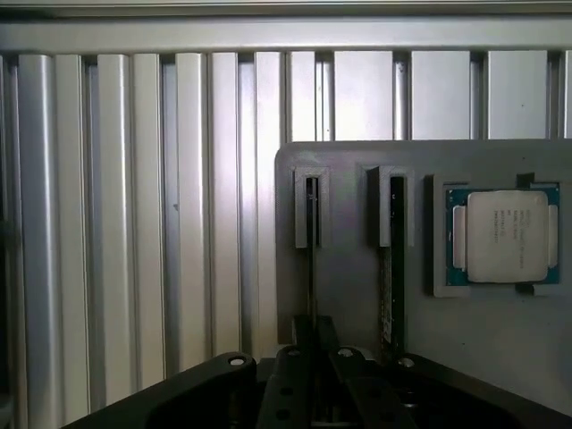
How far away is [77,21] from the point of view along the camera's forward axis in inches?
7.00

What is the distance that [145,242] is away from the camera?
0.180 metres

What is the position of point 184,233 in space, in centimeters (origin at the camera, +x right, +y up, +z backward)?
(-5.1, -0.8, -18.0)

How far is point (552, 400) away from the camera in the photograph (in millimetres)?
176

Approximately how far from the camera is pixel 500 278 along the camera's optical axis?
16.1cm

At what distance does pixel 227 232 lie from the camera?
0.180 m

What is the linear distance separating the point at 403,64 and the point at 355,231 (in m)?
0.090

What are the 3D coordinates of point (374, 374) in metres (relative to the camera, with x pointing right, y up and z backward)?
(0.024, -0.042, -0.094)

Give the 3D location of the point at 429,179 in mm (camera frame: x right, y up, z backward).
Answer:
(69, 19, -168)

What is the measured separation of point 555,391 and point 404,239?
121 mm

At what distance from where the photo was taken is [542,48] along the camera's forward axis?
0.179 meters

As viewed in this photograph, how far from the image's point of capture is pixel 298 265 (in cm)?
17.4

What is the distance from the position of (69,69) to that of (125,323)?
0.134m

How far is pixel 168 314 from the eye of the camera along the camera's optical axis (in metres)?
0.182

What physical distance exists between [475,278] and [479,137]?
0.074 meters

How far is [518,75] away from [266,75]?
129mm

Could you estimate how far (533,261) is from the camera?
160mm

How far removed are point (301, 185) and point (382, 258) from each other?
2.18 inches
